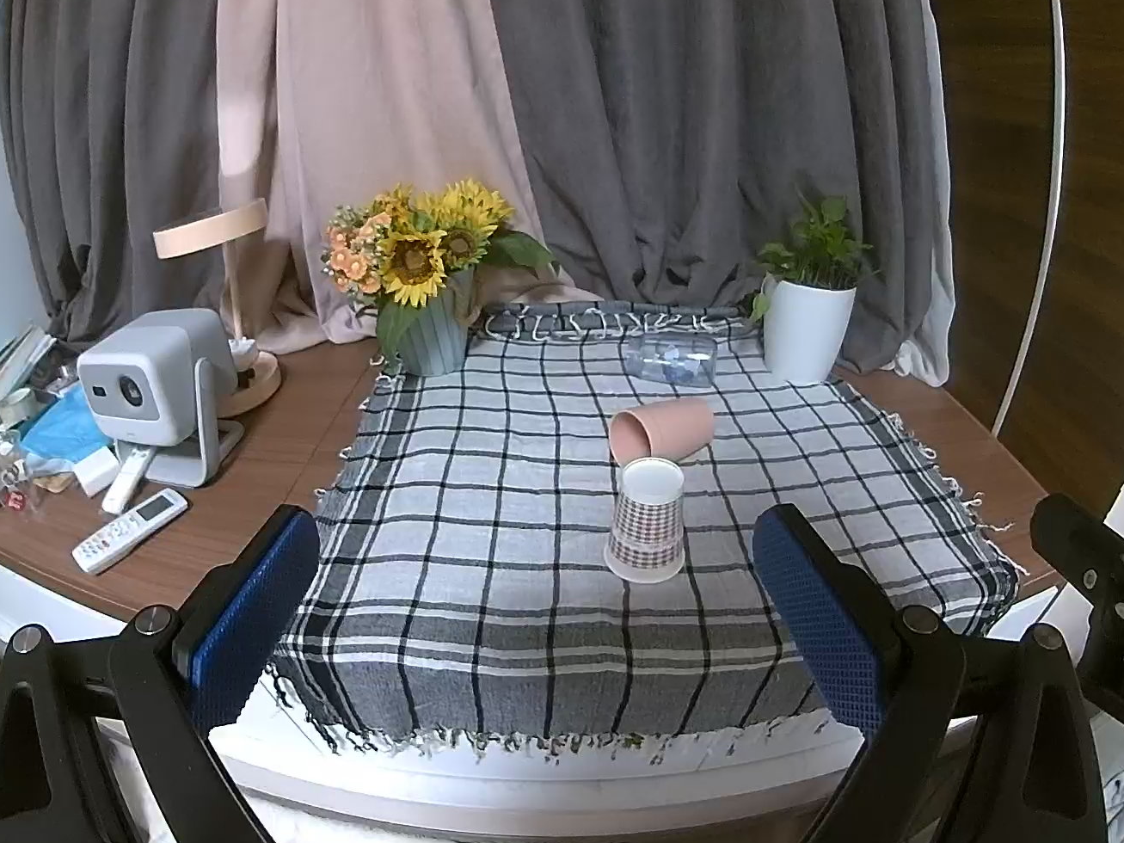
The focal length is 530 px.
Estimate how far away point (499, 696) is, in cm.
36.0
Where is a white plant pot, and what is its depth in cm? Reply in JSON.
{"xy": [807, 330], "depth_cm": 67.2}
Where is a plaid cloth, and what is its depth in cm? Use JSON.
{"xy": [508, 593], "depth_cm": 41.5}
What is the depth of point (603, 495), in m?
0.528
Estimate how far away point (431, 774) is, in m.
0.439
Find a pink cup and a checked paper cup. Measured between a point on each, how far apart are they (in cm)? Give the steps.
Pink cup: pixel (663, 431), depth ≈ 52.8 cm
Checked paper cup: pixel (647, 521), depth ≈ 39.9 cm
Difference across the image ≈ 6.9 cm
Depth difference = 52.8 − 39.9 = 12.9 cm
Total distance = √(difference across the image² + depth difference²) = √(6.9² + 12.9²) = 14.6 cm
